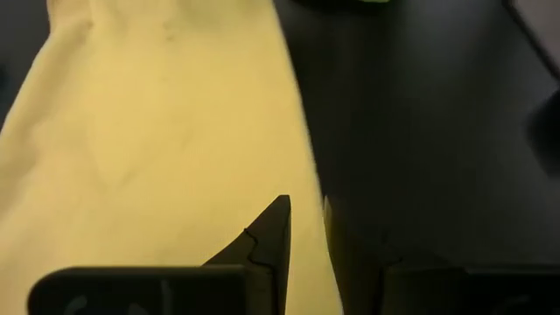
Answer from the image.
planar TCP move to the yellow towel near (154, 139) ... 0.10 m left, then 0.00 m up
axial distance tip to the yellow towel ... 0.09 m
